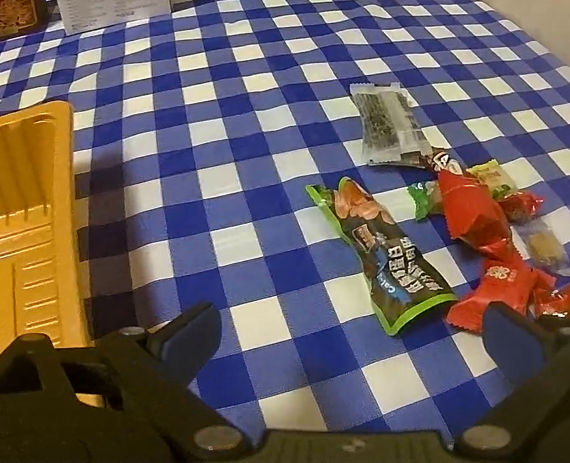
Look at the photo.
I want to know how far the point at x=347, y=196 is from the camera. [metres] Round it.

About 0.28 metres.

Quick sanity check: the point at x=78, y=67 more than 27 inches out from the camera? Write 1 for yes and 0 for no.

0

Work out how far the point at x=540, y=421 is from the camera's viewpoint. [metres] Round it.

About 0.06 metres.

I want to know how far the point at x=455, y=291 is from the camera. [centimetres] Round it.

About 26 centimetres.

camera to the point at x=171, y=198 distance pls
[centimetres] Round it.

About 30 centimetres.

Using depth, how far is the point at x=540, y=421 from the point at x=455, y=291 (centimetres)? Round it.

About 21 centimetres.

